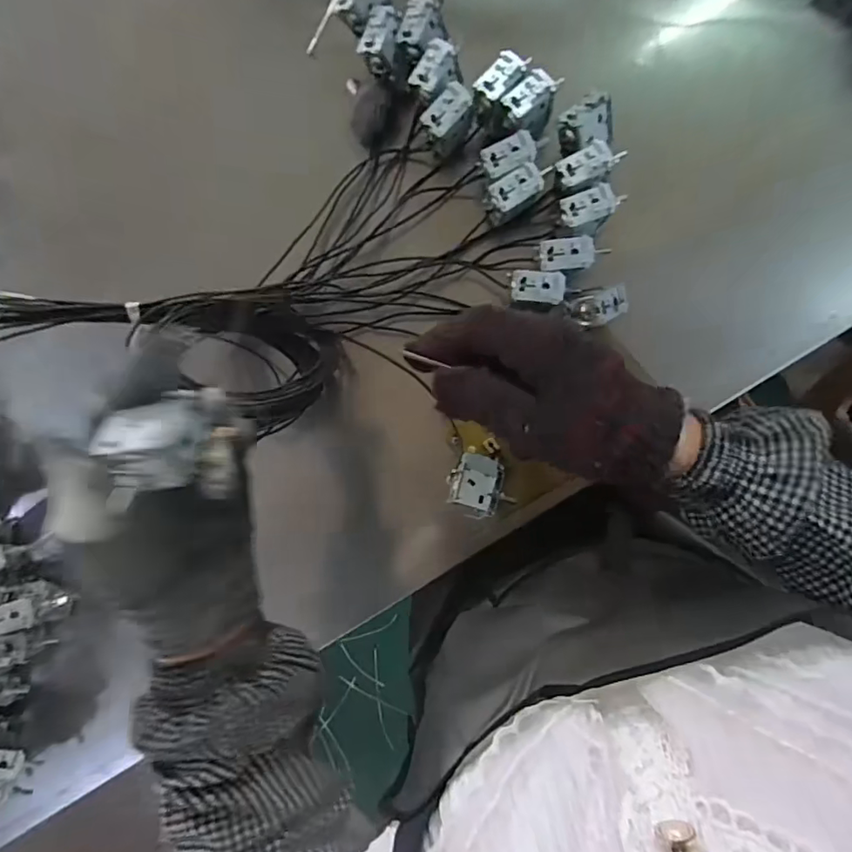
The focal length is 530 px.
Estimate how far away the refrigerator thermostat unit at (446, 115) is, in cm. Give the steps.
Edge pixels: (472, 94), (427, 144)
Physical size ≈ 5.4 cm
Size in pixels = √((472 − 427)² + (144 − 94)²) = 67 px
Distance = focal length × physical size ÷ size in pixels = 530 × 5.4 ÷ 67 = 42.7 cm
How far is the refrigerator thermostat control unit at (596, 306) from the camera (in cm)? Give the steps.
Edge pixels: (566, 312), (627, 297)
Physical size ≈ 4.9 cm
Size in pixels = √((627 − 566)² + (312 − 297)²) = 63 px
Distance = focal length × physical size ÷ size in pixels = 530 × 4.9 ÷ 63 = 41.2 cm
